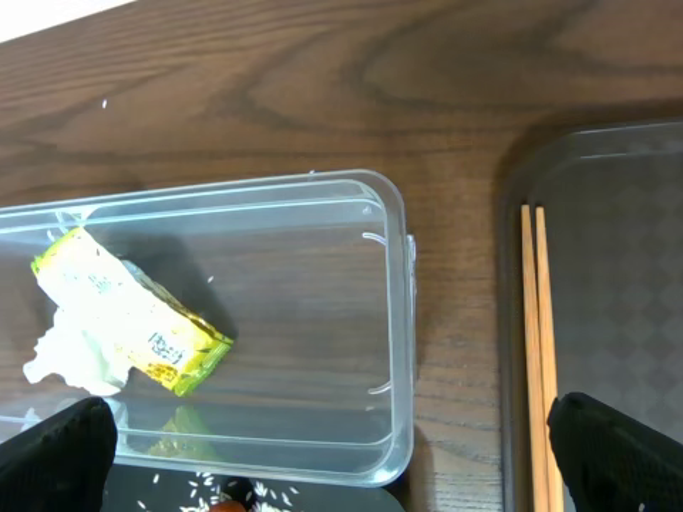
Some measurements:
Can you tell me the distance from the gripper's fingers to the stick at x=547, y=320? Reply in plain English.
7.8 in away.
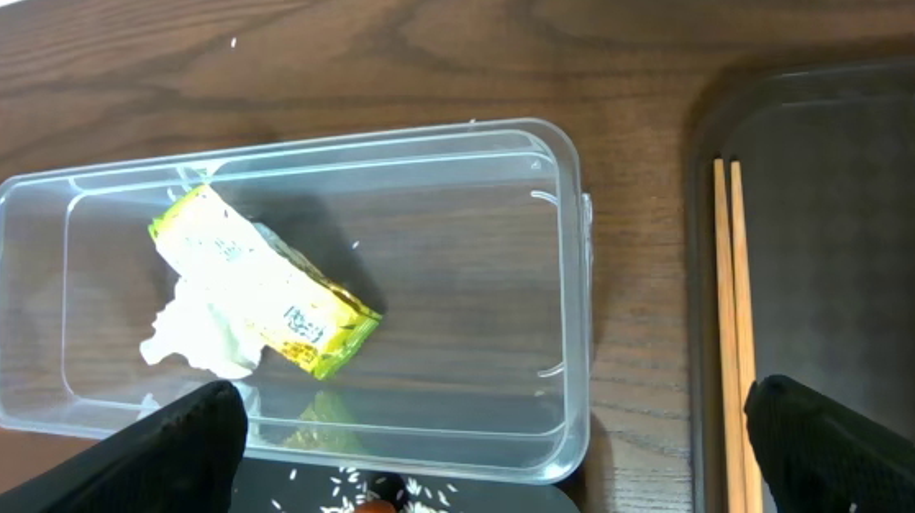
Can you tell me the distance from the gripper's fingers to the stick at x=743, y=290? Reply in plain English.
7.8 in away.
